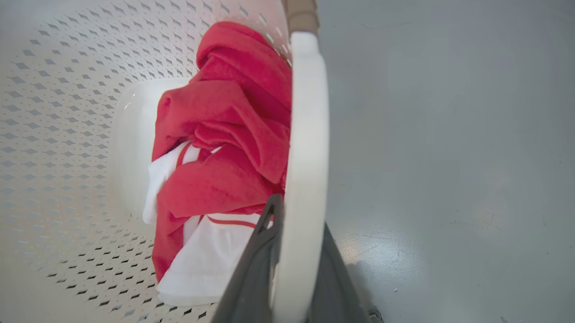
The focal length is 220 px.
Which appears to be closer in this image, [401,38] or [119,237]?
[119,237]

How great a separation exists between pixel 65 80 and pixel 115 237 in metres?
0.165

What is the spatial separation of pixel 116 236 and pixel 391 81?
416 millimetres

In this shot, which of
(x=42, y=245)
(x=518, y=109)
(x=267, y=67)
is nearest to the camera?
(x=267, y=67)

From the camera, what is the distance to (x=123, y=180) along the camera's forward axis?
0.252 m

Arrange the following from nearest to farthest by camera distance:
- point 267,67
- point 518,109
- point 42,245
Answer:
point 267,67 → point 42,245 → point 518,109

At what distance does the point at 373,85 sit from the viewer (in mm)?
346

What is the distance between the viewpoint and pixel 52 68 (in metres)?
0.189

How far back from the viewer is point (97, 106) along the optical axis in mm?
236

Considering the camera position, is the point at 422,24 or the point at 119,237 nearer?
the point at 119,237

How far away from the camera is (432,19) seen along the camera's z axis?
0.323 metres

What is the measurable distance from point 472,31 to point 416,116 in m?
0.146

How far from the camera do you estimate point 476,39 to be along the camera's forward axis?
1.014ft

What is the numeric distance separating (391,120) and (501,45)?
0.606 ft

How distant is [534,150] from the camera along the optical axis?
297mm

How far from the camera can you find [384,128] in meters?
0.346

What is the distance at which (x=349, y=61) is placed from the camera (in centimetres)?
35.0

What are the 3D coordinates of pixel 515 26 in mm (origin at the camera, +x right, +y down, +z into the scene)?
(329, -198, 295)

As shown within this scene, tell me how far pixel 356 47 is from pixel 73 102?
0.377m

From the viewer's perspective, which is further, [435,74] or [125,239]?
[435,74]

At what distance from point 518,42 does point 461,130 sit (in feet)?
0.481

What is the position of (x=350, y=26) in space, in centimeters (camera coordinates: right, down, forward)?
(10.2, -22.0, 34.9)

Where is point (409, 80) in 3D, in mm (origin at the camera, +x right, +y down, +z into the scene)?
(189, -128, 337)
